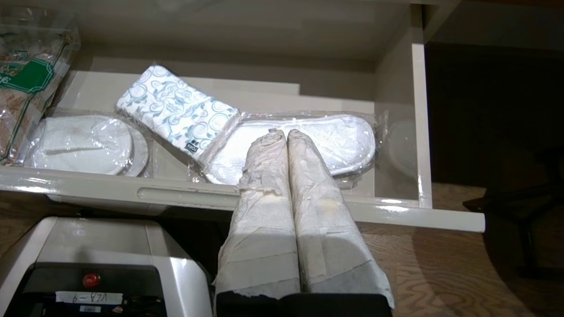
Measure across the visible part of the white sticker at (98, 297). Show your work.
True size ≈ 12.6 cm
Opposite edges: (56, 296), (121, 299)
Size in the image = √((121 − 56)² + (299 − 296)²) = 65 px
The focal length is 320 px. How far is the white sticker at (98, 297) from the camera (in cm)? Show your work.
Distance from the camera = focal length × true size ÷ size in the image = 320 × 12.6 ÷ 65 = 62.0 cm
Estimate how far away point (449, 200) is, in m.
0.90
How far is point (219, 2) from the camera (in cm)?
44.9
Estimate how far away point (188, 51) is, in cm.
57.1
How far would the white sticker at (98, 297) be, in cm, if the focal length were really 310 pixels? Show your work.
Distance from the camera = focal length × true size ÷ size in the image = 310 × 12.6 ÷ 65 = 60.1 cm
